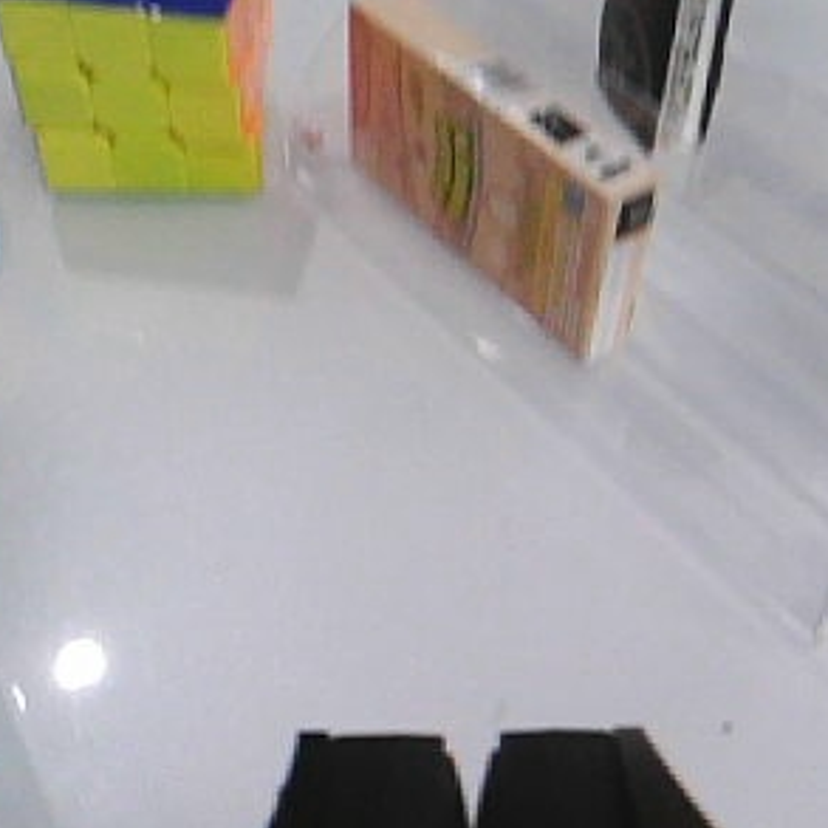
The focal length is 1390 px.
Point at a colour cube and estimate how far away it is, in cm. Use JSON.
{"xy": [131, 1], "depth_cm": 52.0}
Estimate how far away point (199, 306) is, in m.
0.544
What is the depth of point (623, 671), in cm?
44.3
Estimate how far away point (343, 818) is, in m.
0.102
